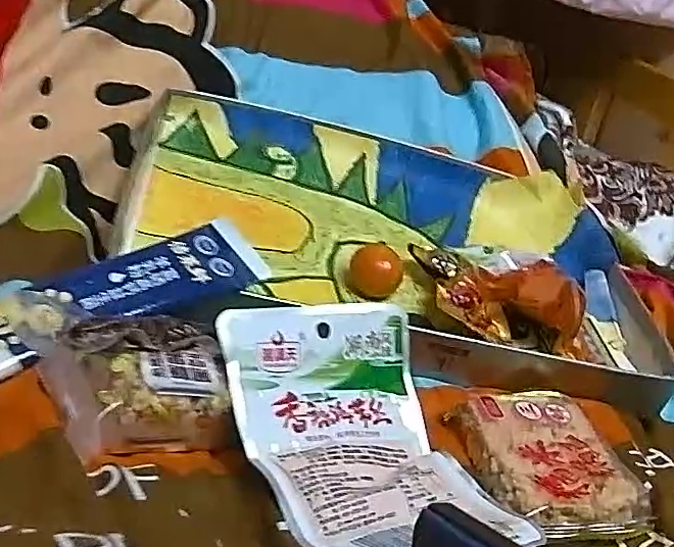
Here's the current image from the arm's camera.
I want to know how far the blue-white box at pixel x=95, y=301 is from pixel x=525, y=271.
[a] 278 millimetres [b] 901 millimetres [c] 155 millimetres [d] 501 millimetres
[a] 278 millimetres
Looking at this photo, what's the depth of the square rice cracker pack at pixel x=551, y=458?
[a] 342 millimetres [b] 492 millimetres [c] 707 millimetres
[a] 342 millimetres
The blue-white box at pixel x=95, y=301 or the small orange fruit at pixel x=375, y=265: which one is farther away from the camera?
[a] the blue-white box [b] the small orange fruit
[b] the small orange fruit
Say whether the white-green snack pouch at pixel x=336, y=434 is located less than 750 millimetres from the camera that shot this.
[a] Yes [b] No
[a] Yes
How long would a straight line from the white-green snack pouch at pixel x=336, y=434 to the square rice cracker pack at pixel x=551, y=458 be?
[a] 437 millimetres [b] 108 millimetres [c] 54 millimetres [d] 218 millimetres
[b] 108 millimetres
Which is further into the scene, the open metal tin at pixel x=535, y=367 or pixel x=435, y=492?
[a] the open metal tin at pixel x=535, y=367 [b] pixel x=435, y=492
[a] the open metal tin at pixel x=535, y=367
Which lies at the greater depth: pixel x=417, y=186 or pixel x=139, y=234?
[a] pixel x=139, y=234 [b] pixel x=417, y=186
[b] pixel x=417, y=186
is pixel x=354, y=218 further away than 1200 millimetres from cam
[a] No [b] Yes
[a] No
